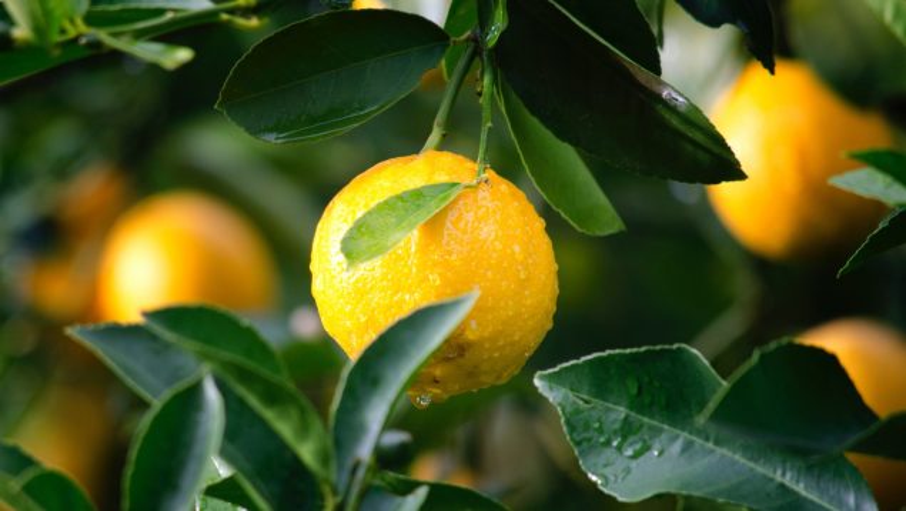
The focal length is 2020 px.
The green leaf at <328, 73> sits 55.9 centimeters from the camera.
The estimated depth of the sunlit leaf at <394, 220> from the camera is 52.9 centimeters.
The spot at pixel <383, 241> lies at roughly 52.3 centimeters from the camera.
The ripe yellow lemon at <443, 271> sits 54.1 centimeters from the camera.
